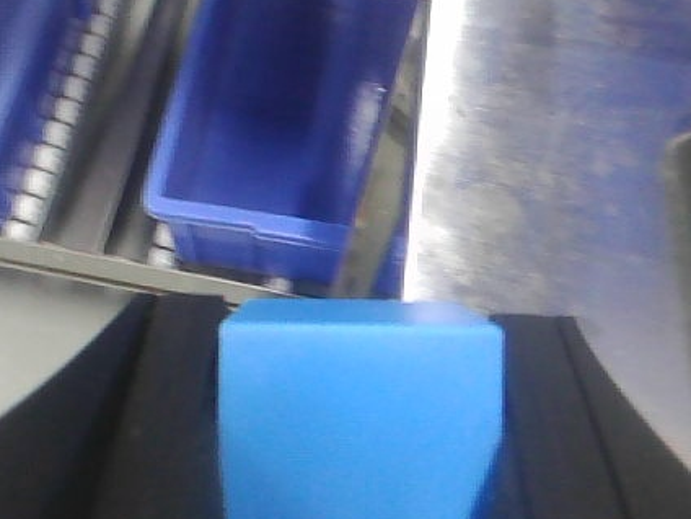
Taking the light-blue cube at (362, 462) as the closer one, how much farther is the spot at pixel (36, 340) in millimetres? Format: JSON
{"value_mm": 1008}
Taking the spot at pixel (414, 513) as the closer one, how much farther is the spot at pixel (38, 111) in millimetres? Format: JSON
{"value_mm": 852}
Taking the spot at pixel (259, 348) as the closer one, how much farther is the spot at pixel (93, 118) in millimetres? Format: JSON
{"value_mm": 941}
